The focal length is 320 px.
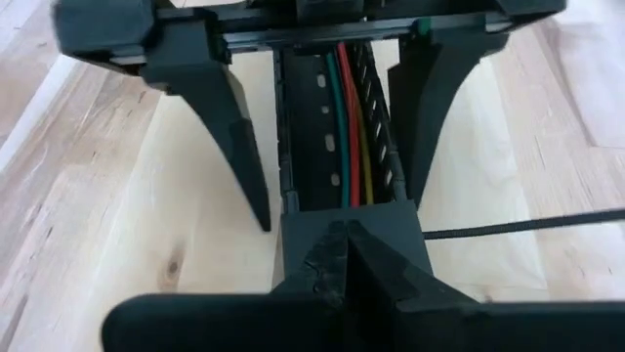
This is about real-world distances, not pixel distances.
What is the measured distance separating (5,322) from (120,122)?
0.11 m

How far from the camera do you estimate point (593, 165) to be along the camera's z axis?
0.18 meters

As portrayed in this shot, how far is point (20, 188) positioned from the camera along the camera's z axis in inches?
6.75

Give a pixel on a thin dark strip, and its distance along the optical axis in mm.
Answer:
(528, 228), 160 mm

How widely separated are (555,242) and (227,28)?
0.598 feet

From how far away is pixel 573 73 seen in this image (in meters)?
0.21

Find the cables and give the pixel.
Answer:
[352,127]

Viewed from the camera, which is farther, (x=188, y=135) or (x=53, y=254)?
(x=188, y=135)

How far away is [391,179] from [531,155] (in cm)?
11.3

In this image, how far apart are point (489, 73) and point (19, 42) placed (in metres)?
0.34

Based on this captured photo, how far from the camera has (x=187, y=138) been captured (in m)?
0.19

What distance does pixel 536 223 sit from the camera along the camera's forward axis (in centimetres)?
16.1

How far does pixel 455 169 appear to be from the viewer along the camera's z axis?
177 millimetres

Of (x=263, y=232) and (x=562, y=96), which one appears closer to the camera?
(x=263, y=232)

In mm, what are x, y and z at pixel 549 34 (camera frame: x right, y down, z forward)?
(177, -108, 236)

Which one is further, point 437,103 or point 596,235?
point 596,235

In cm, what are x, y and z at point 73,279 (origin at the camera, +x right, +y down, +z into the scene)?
(-11.4, 4.8, 14.7)

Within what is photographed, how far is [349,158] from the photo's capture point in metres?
0.13

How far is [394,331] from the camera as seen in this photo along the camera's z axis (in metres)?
0.06
